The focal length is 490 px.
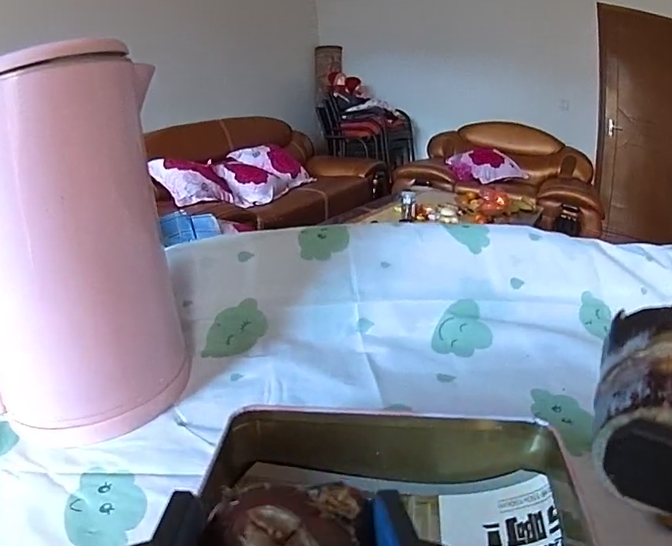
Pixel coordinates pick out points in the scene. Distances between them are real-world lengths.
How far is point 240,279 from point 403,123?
13.304 ft

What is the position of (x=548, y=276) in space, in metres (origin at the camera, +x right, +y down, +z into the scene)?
(0.194, -0.004, 0.416)

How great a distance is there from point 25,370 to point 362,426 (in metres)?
0.19

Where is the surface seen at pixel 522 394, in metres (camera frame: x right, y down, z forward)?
(0.124, 0.074, 0.297)

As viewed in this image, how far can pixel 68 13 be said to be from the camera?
215.7 cm

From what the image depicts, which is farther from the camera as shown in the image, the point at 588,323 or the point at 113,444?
the point at 588,323

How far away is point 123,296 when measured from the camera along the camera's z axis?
25.7 cm

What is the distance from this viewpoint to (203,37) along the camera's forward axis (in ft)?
10.25

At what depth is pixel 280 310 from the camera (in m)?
0.38

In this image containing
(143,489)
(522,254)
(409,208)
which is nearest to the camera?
(143,489)

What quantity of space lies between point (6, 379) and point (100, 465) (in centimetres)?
8.0

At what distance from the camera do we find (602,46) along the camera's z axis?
3.46 m

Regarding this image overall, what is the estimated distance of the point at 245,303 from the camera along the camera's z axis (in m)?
0.38

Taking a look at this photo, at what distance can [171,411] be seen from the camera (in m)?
0.28

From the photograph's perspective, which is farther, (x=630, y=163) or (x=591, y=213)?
(x=630, y=163)

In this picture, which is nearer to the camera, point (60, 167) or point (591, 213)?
point (60, 167)

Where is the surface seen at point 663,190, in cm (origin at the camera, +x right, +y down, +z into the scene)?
(289.2, -89.2, 359.4)

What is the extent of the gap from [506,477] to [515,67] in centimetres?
436.7

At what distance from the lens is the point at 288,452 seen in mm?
219

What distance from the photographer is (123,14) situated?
2.50 meters

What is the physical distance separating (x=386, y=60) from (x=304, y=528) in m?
4.69

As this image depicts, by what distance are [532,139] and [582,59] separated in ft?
3.25

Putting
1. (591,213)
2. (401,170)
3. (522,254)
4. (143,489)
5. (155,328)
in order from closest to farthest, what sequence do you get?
(143,489), (155,328), (522,254), (591,213), (401,170)
